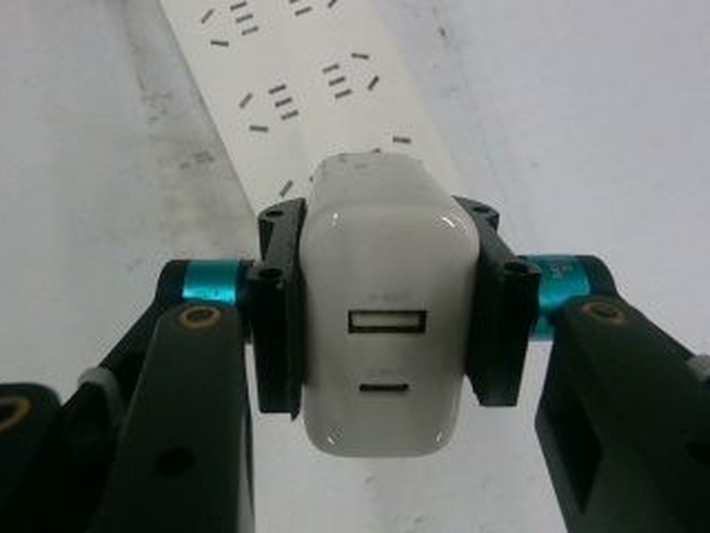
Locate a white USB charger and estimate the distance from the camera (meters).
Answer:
[380, 318], 0.089 meters

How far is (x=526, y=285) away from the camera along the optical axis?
0.268ft

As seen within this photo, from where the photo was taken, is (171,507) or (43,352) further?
(43,352)

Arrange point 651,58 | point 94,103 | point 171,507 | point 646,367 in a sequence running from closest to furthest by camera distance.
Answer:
point 171,507
point 646,367
point 94,103
point 651,58

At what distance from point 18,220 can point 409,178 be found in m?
0.20

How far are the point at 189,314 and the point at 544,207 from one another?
8.24 inches

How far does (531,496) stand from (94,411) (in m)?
0.21

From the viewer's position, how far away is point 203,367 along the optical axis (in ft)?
0.21

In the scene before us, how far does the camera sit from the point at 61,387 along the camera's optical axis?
0.20 m

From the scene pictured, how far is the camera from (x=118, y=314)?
211 mm

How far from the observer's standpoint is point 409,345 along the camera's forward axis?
9.1cm

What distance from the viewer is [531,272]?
0.269ft

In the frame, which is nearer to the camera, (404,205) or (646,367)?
(646,367)

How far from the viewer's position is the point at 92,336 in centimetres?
20.9

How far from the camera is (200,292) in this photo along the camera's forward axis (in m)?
0.09

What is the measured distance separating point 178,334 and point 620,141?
256 millimetres

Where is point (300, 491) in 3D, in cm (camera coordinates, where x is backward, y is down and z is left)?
(-21.1, 9.9, 2.4)

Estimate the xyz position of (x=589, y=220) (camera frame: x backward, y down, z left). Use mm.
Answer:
(-245, -23, -117)
